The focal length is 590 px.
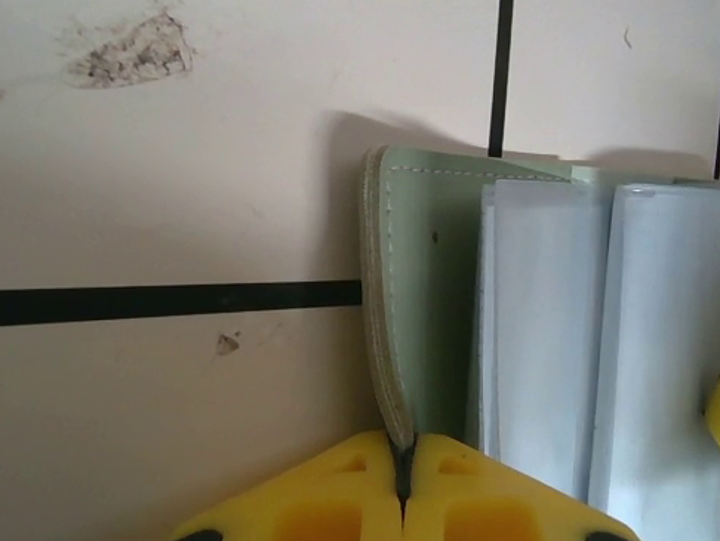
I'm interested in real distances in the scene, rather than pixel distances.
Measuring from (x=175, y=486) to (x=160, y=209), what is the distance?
37 millimetres

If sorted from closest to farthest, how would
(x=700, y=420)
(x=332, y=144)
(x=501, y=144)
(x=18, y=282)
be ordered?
(x=18, y=282) → (x=332, y=144) → (x=501, y=144) → (x=700, y=420)

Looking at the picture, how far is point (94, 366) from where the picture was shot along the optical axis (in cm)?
7.2

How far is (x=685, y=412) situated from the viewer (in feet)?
0.455

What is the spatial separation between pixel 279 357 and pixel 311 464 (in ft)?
0.052

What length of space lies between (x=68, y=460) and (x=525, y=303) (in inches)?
2.87

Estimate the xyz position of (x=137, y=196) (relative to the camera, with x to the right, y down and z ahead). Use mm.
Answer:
(-27, -9, 72)

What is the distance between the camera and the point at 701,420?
0.474 feet

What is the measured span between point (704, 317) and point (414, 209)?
3.57 inches

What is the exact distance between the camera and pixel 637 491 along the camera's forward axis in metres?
0.132

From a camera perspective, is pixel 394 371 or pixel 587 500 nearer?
pixel 394 371

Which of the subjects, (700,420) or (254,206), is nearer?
(254,206)

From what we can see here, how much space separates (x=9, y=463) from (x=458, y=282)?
67 millimetres

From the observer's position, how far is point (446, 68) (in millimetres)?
99

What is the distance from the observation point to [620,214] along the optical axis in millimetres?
118

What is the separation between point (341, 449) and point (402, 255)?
0.099 ft

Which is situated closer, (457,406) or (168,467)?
(168,467)

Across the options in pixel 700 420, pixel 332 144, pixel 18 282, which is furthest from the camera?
pixel 700 420

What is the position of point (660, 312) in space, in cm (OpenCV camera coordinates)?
(6.7, 0.9, 12.7)

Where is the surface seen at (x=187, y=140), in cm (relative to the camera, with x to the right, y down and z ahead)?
(-2.2, -1.7, 7.5)

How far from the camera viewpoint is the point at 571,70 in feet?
0.393

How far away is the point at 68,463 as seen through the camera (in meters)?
0.072

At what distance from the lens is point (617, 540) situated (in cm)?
6.1
